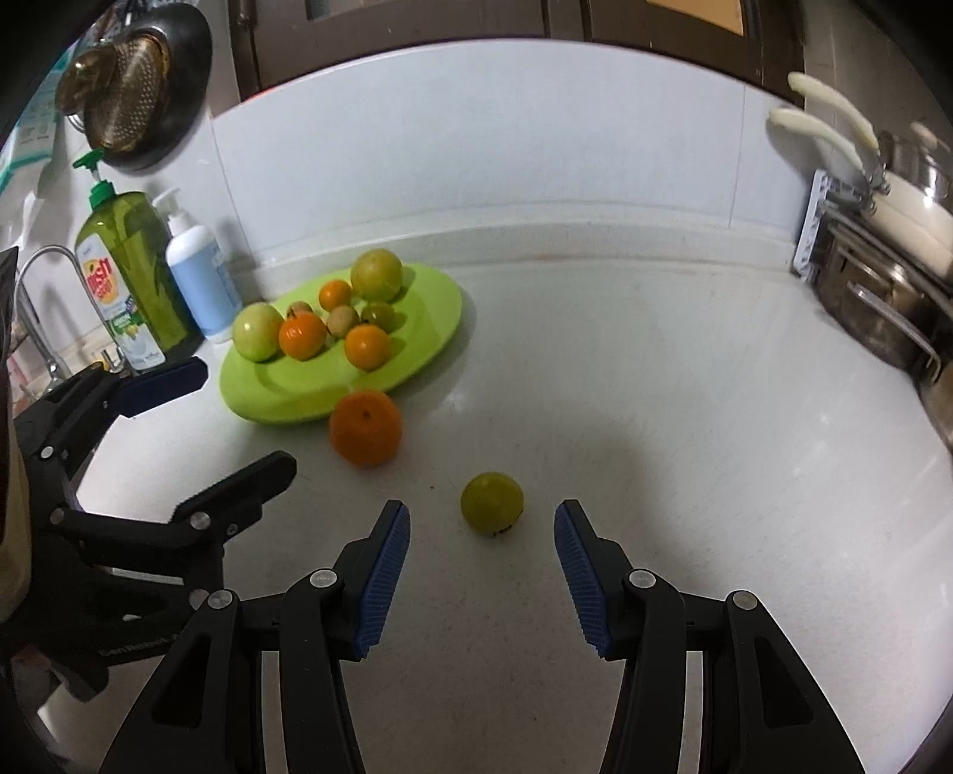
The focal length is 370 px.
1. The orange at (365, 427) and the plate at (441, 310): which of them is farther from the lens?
The plate
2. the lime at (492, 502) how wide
0.030 meters
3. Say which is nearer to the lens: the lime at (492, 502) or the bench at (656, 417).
The lime
